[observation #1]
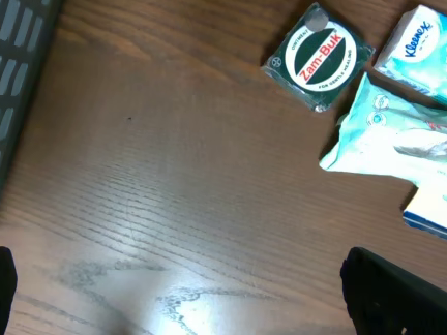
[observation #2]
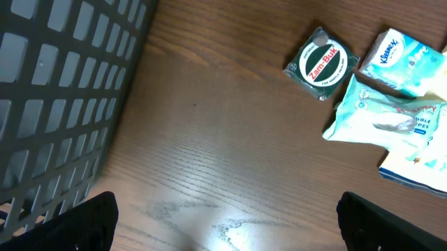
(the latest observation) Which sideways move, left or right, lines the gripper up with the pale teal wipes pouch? right
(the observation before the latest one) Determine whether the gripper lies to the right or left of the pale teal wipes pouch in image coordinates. left
